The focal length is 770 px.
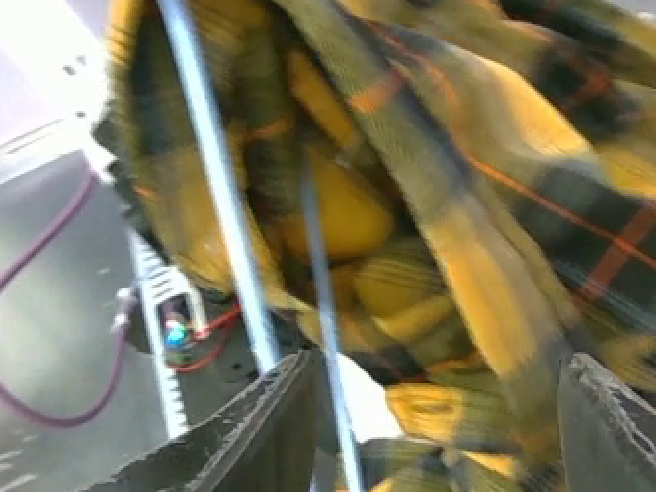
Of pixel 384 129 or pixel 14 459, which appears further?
pixel 14 459

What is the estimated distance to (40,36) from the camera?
0.512 metres

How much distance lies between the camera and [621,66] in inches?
14.37

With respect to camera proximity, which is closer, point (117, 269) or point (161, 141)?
point (161, 141)

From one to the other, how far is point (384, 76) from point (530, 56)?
0.184 meters

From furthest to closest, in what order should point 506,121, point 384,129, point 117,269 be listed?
point 117,269
point 506,121
point 384,129

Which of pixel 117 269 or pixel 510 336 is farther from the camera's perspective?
pixel 117 269

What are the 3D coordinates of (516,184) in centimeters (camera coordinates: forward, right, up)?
(23.8, 5.9, 1.9)

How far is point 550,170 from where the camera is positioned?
239 mm

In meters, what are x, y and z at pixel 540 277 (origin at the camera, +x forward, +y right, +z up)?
(0.217, 0.061, -0.009)

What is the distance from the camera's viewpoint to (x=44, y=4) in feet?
1.663

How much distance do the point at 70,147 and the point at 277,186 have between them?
0.627 meters

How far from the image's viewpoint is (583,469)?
11.3 centimetres

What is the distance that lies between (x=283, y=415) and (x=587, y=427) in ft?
0.148

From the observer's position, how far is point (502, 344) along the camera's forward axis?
0.212m

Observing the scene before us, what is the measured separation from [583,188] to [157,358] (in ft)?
1.470

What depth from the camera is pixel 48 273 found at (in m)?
0.721

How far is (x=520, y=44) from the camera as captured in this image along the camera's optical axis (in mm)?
348

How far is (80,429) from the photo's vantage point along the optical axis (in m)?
0.602

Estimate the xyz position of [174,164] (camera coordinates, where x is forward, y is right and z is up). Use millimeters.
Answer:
(217, -40, 21)

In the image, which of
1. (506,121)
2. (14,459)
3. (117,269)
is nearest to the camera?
(506,121)

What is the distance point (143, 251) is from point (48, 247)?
10.3 centimetres

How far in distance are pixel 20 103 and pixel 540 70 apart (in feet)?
2.069
